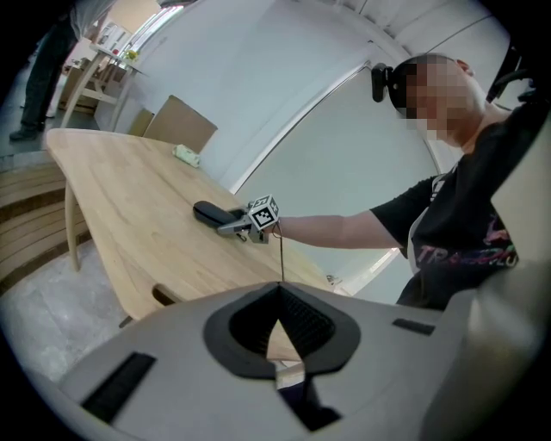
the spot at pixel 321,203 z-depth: 103.9 cm.
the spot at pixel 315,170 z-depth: 96.2 cm.
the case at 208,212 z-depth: 37.3 cm.
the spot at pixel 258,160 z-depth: 94.5 cm.
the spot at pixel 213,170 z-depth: 81.1 cm.
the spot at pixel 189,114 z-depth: 68.2 cm.
